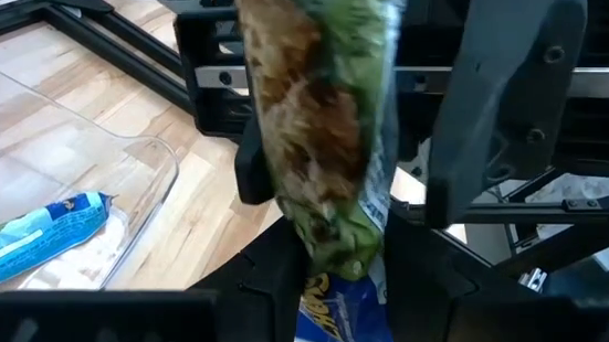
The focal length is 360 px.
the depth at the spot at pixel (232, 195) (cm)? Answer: Approximately 43.3 centimeters.
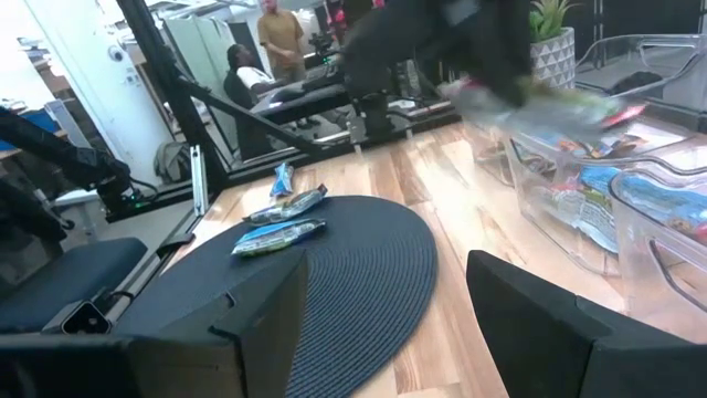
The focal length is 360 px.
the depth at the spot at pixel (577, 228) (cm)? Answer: Approximately 32.9 centimeters.
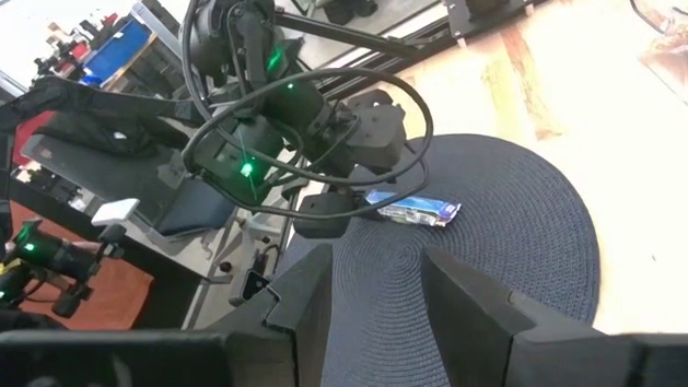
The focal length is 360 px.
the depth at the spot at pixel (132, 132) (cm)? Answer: Approximately 162.9 centimeters.
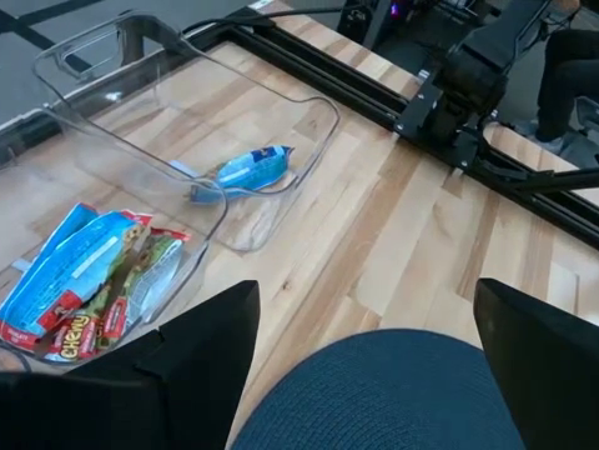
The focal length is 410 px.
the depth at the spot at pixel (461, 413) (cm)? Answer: Approximately 36.7 centimeters.
